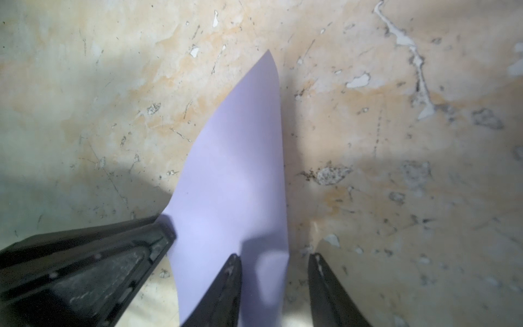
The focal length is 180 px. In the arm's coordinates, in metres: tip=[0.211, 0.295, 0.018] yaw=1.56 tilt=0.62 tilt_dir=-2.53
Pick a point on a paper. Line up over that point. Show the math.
Paper: pixel (226, 210)
Spot straight below the gripper: (273, 260)
Error right in the picture ≈ -0.030 m
Error up in the picture ≈ 0.023 m
Picture right, in the arm's axes = (cos(yaw), sin(yaw)) = (cos(1.56), sin(1.56)) = (0.011, 1.000)
Picture up, in the arm's axes = (-sin(yaw), cos(yaw)) = (-1.000, 0.011)
Move = error right × picture right + error up × picture up = -0.030 × (0.011, 1.000) + 0.023 × (-1.000, 0.011) = (-0.023, -0.030) m
Goal = tip + move = (0.211, 0.295) + (-0.023, -0.030) = (0.188, 0.265) m
Distance to move = √((-0.023)² + (-0.030)²) = 0.038 m
Lined up already (within 0.02 m)? 0.038 ≥ 0.02, so no
